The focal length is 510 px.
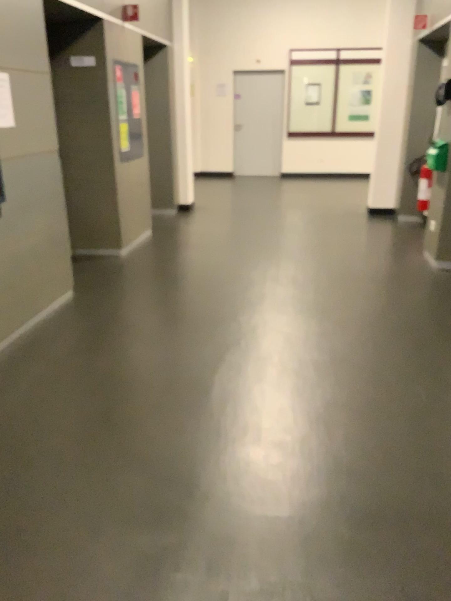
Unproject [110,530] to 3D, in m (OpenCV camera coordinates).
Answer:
(-0.40, 0.82, 1.75)

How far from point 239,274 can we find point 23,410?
2367 mm

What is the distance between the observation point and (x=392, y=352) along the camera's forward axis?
3.04 meters

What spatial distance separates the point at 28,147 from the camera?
3.11 meters

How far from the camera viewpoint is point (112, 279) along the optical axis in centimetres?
432

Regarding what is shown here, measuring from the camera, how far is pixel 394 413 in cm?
244

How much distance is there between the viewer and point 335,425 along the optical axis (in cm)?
235

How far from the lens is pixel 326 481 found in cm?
199

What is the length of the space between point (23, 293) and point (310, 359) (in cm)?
184

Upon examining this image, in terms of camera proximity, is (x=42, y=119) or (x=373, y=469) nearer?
(x=373, y=469)

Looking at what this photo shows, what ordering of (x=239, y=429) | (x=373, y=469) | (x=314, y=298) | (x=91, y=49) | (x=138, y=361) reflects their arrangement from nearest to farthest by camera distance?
(x=373, y=469) < (x=239, y=429) < (x=138, y=361) < (x=314, y=298) < (x=91, y=49)

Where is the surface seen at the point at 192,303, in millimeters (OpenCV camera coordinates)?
(-241, 68, 3812)

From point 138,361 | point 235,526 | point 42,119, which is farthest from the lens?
point 42,119

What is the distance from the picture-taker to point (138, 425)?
234 cm

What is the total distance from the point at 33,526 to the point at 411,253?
13.9 ft

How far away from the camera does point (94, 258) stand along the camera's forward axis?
486cm

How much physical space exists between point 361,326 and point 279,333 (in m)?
0.57

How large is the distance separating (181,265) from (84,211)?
1.08 m

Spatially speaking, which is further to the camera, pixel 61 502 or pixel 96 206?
pixel 96 206

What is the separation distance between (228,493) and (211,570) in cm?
35

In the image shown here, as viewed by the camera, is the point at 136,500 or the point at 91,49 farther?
the point at 91,49

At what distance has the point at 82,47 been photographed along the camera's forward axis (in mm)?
4348

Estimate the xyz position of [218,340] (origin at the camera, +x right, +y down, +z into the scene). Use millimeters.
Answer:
(-39, 295, 3205)
